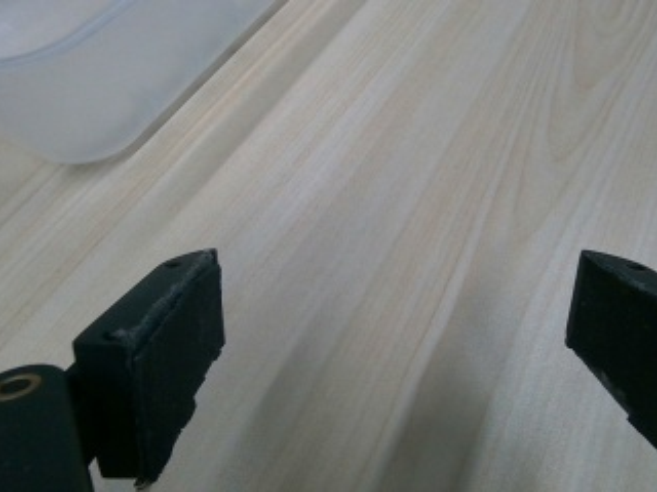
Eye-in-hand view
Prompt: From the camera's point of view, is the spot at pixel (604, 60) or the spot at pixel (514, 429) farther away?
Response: The spot at pixel (604, 60)

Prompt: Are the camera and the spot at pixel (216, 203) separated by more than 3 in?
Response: Yep

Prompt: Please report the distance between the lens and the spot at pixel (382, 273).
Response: About 5.6 in

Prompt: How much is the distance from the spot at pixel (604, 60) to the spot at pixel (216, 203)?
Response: About 6.9 in

